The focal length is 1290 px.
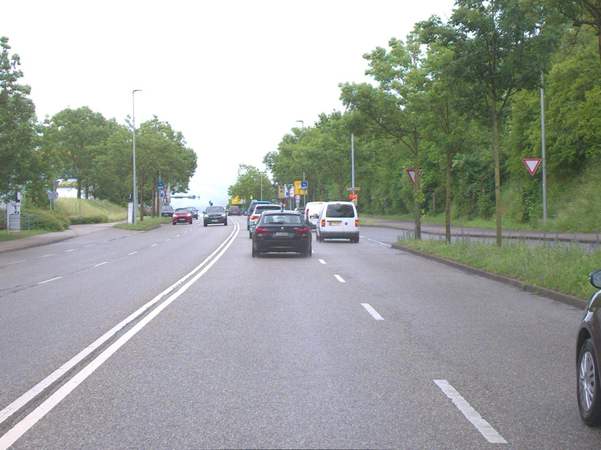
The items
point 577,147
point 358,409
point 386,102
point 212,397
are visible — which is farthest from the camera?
point 577,147

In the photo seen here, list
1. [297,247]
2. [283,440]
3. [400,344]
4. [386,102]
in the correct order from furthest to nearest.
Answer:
[386,102] → [297,247] → [400,344] → [283,440]

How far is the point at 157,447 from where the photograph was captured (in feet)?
26.7

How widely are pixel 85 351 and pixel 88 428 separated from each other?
4.50 m

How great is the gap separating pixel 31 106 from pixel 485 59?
33.5 m

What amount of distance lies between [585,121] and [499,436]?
161 feet

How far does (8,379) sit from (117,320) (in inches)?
216

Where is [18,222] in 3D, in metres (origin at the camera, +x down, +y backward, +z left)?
(-0.12, -74.25, 16.28)

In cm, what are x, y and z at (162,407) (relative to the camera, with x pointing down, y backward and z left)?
(135, -955, 103)

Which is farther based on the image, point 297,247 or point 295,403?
point 297,247

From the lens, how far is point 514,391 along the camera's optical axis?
10680mm

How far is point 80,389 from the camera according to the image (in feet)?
34.7

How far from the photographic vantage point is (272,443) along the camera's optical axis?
27.2 feet

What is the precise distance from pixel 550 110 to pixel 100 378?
51889 mm

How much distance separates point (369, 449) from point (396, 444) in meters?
0.27

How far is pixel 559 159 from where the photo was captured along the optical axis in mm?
60368

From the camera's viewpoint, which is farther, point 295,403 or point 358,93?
point 358,93

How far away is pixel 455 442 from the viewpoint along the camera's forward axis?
8.36 meters

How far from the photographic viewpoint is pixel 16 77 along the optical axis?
2378 inches

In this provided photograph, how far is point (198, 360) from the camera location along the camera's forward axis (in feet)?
41.5

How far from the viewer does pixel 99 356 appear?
13034 millimetres

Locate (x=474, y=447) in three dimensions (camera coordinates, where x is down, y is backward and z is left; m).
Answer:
(1.41, -8.19, -1.11)
